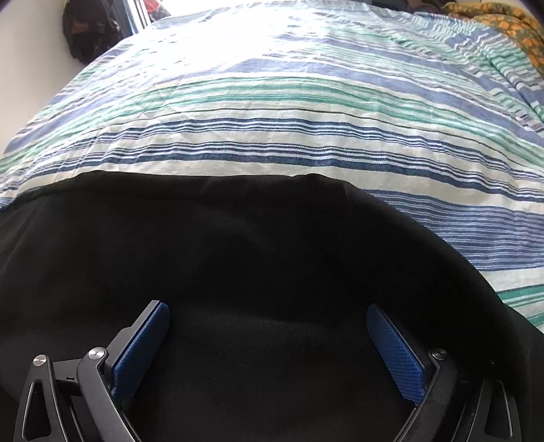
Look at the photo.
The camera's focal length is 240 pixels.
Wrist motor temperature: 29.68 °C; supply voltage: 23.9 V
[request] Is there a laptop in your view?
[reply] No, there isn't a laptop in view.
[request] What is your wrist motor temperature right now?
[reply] My wrist motor temperature is 29.68 °C.
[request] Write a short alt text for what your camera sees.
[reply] A dark piece of fabric lies in front of a striped cloth, with the gripper's fingers at the bottom of the view.
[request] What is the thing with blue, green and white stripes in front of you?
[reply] A striped cloth
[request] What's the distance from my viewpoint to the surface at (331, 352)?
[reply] The camera is 9.6cm from the surface at (331, 352).
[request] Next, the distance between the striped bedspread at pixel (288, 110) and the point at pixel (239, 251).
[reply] About 12.7cm.
